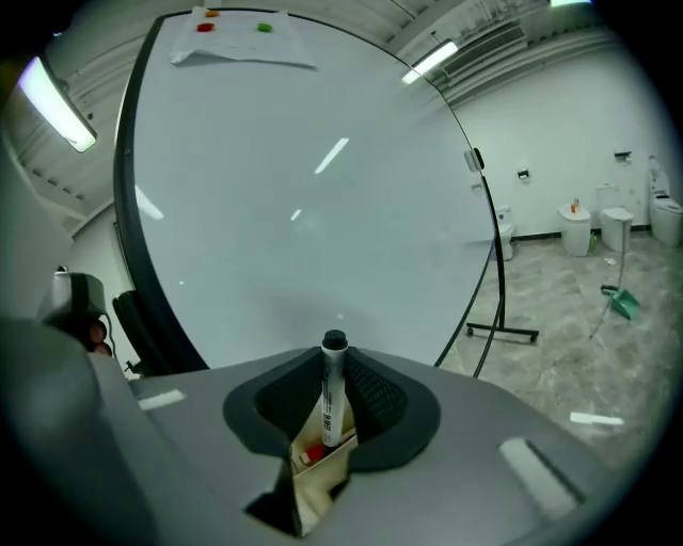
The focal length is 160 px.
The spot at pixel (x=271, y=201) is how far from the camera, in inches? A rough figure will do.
5 inches.
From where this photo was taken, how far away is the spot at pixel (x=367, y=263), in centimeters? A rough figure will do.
17 centimeters.
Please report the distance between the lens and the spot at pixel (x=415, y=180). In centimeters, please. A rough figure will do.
23 centimeters.
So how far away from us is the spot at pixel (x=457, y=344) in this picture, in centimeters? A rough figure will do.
108 centimeters.
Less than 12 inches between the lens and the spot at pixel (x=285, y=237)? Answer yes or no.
Yes.
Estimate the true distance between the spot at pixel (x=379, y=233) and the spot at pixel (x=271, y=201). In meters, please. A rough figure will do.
0.12 meters.
